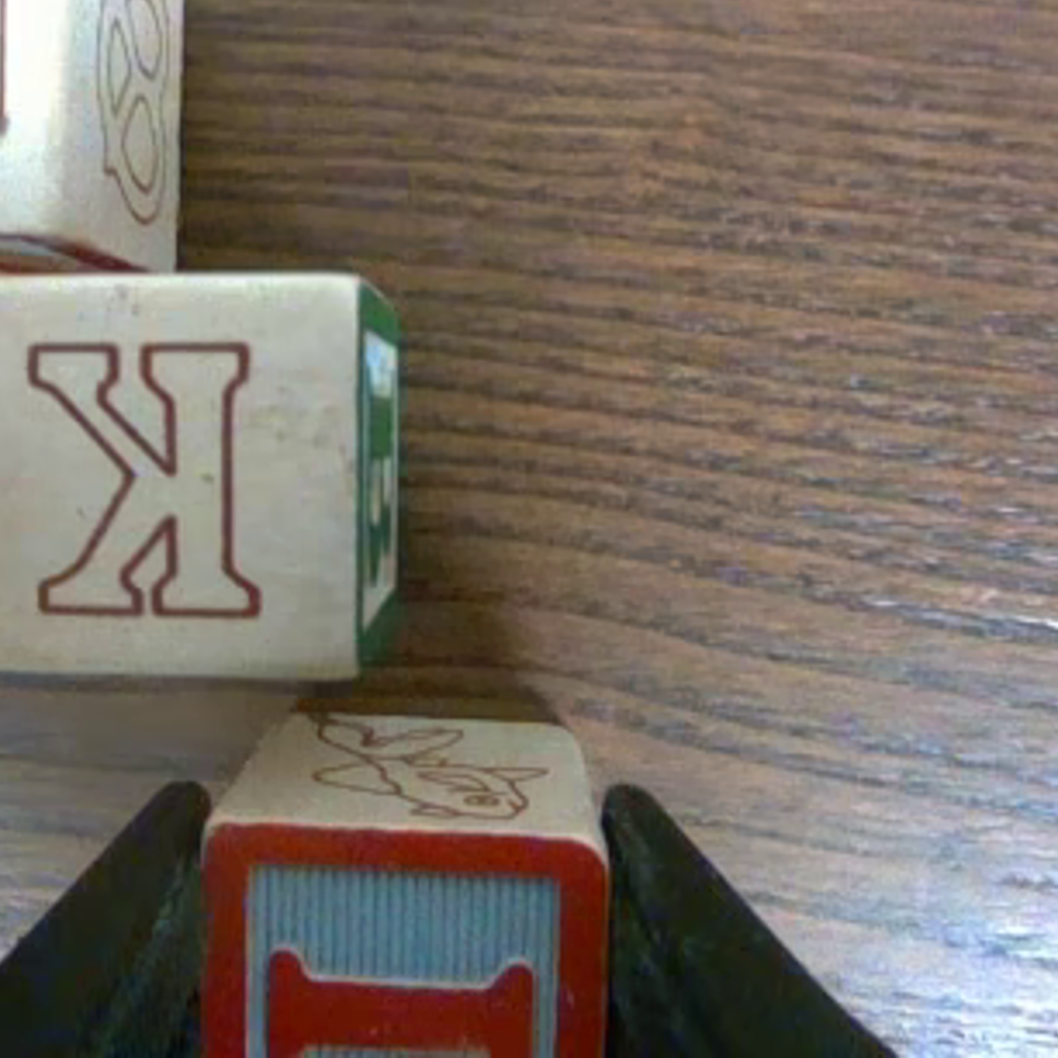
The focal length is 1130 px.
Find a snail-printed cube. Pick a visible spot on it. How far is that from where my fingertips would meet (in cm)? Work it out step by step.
Where the fingertips would meet: pixel (395, 844), depth ≈ 9.5 cm
Snail-printed cube: pixel (402, 852), depth ≈ 7.8 cm
Forward = object depth - fingertip depth = 7.8 - 9.5 = -1.7 cm
Right of the fingertips ≈ 0.1 cm
Down from the fingertips ≈ -0.5 cm
Straight-line distance = √(forward² + right² + down²) = √((-1.7)² + 0.1² + (-0.5)²) = 1.8 cm
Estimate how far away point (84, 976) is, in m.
0.063
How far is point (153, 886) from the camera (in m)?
0.074
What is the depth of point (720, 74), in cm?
10.9
